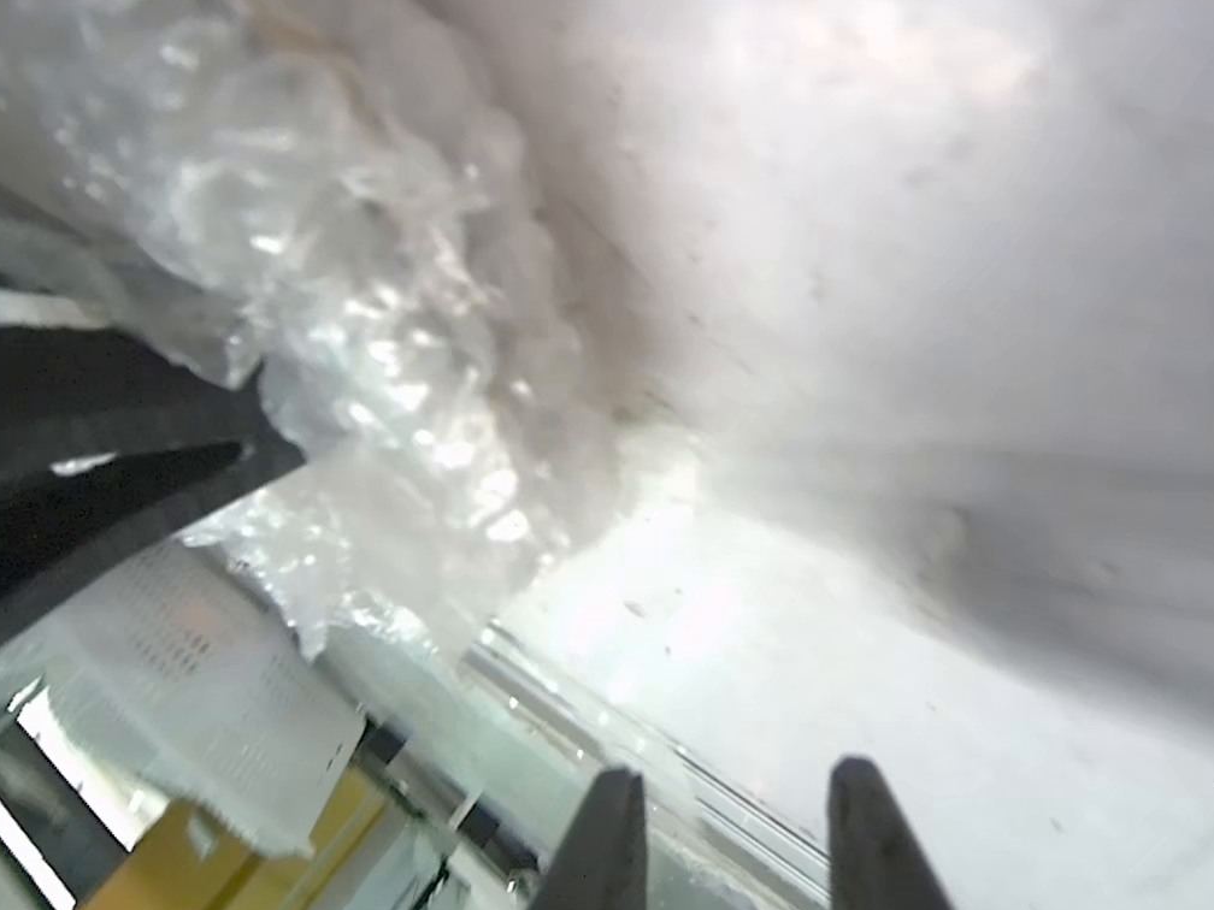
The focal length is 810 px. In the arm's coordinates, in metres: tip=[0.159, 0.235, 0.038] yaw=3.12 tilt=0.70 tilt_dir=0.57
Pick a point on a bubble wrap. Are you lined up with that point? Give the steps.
Bubble wrap: at (174, 51)
Going straight down, the gripper lands at: (856, 616)
Offset right in the image ≈ -0.054 m
Offset up in the image ≈ 0.073 m
Image right, in the arm's axes = (cos(yaw), sin(yaw)) = (cos(3.12), sin(3.12)) = (-1.000, 0.022)
Image up, in the arm's axes = (-sin(yaw), cos(yaw)) = (-0.022, -1.000)
Move = offset right × image right + offset up × image up = -0.054 × (-1.000, 0.022) + 0.073 × (-0.022, -1.000) = (0.052, -0.074) m
Target = tip + move = (0.159, 0.235) + (0.052, -0.074) = (0.211, 0.161) m
Distance to move = √(0.052² + (-0.074)²) = 0.090 m
Lined up (within 0.02 m)? 0.090 ≥ 0.02, so no
